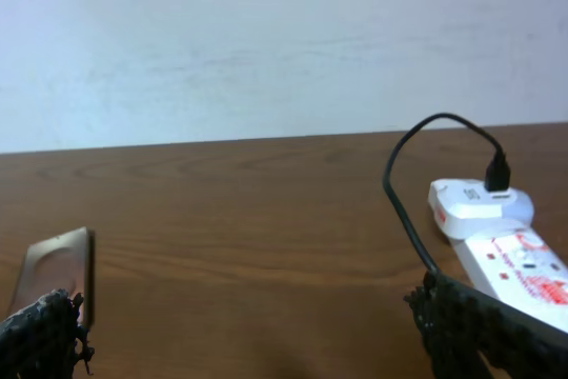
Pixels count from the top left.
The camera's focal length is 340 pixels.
### I'm aiming for the white adapter at (516,272): left or right from here?
Pretty sure it's right.

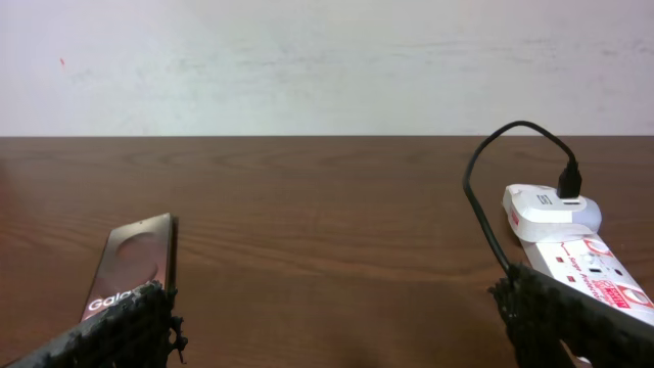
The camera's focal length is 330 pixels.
### I'm aiming for the white adapter at (555,223): left or right from here?
Pretty sure it's right.

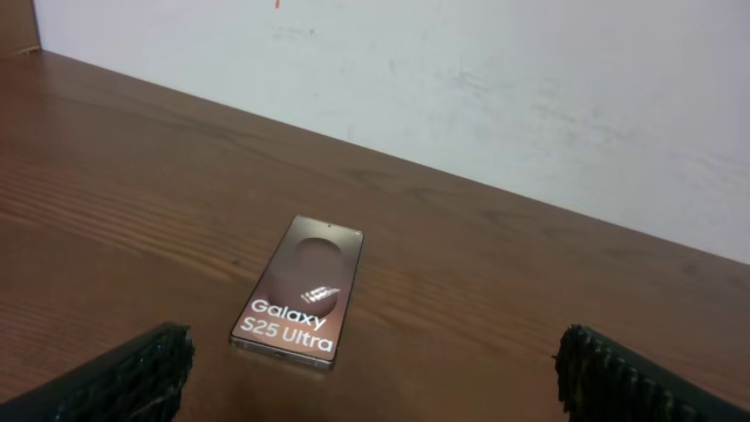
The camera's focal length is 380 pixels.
### I'm aiming for the phone at (290,321): left or right from here?
Pretty sure it's left.

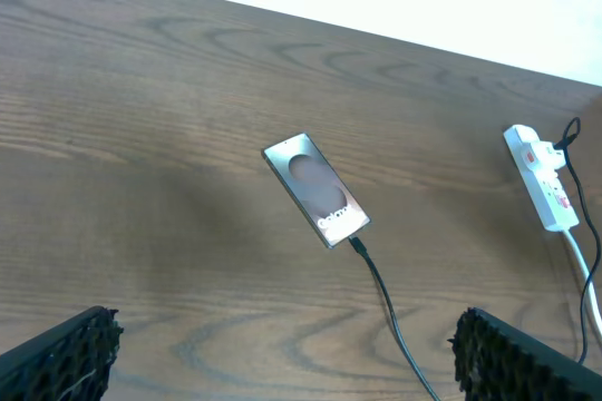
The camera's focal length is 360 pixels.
### I'm aiming for the phone at (317,189): left or right from here?
Pretty sure it's right.

